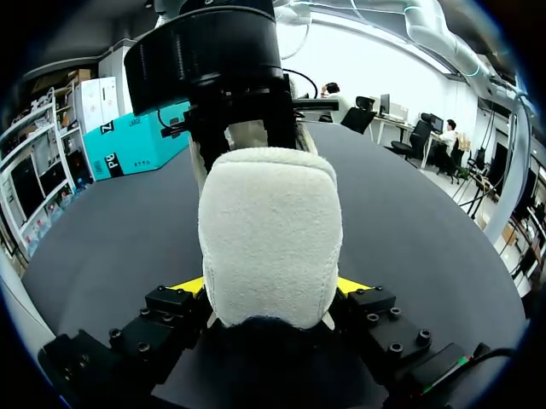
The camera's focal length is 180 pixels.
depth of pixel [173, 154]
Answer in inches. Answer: 16.8 inches
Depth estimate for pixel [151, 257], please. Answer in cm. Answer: 15.9 centimeters
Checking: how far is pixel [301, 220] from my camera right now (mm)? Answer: 61 millimeters
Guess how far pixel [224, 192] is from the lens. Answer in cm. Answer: 6.2 centimeters
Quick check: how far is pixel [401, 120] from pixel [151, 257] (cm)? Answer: 418.9 centimeters
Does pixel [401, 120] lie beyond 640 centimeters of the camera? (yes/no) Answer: no
